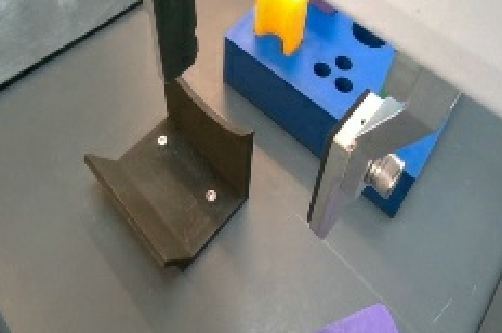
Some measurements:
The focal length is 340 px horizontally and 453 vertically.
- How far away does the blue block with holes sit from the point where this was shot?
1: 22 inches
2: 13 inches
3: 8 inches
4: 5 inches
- 2
